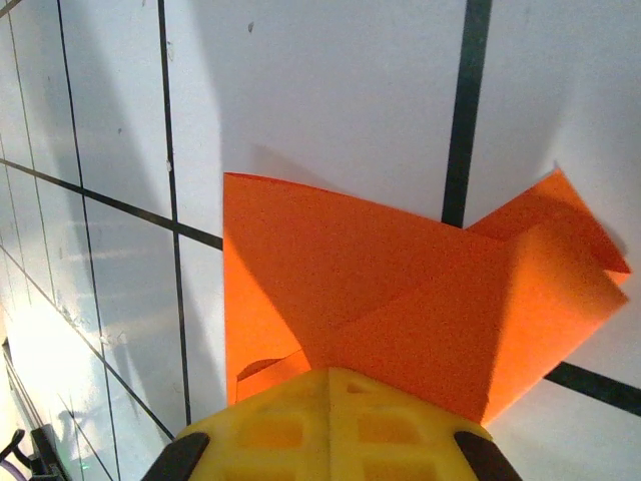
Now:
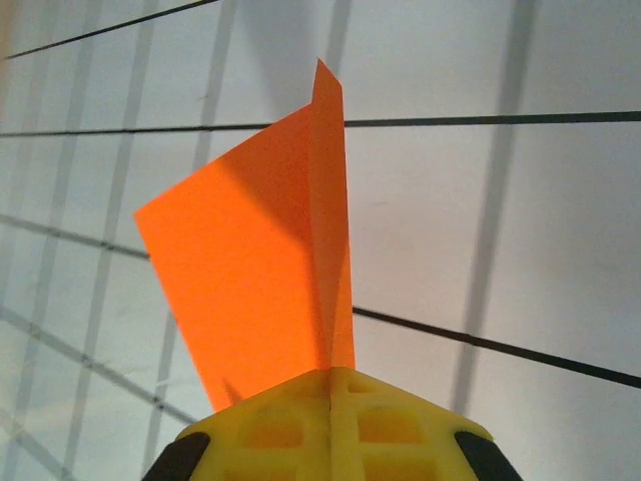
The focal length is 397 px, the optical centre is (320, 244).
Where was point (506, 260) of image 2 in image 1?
[524, 110]
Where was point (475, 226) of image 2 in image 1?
[438, 27]
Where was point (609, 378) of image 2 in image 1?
out of view
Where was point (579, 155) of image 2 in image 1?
out of view
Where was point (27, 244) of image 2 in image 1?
out of view
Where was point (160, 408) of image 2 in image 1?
[106, 367]
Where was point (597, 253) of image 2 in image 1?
out of view
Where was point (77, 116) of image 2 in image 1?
out of view
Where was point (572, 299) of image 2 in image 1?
out of view
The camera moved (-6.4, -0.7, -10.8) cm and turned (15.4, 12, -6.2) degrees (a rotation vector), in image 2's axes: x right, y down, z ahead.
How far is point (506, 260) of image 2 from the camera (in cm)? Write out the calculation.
Same point in image 1: (524, 110)
Lens distortion: small
Without the rotation = (524, 110) rotated by (-15.4, -12, 6.2) degrees = (427, 243)
Disparity in x = 427 - 506 = -79 px
Pixels from centre = 427 - 320 = 107 px
Depth = (focal length * move right - pixels from centre * move ahead) / disparity = (397 * (-6.4) - 107 * (-10.8)) / (-79) = (-2540.8 - (-1155.6)) / (-79) = -1385.2 / (-79) = 17.5 cm
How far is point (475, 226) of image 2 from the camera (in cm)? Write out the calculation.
Same point in image 1: (438, 27)
Lens distortion: small
Without the rotation = (438, 27) rotated by (-15.4, -12, 6.2) degrees = (359, 164)
Disparity in x = 359 - 475 = -116 px
Pixels from centre = 359 - 320 = 39 px
Depth = (focal length * move right - pixels from centre * move ahead) / disparity = (397 * (-6.4) - 39 * (-10.8)) / (-116) = (-2540.8 - (-421.2)) / (-116) = -2119.6 / (-116) = 18.3 cm
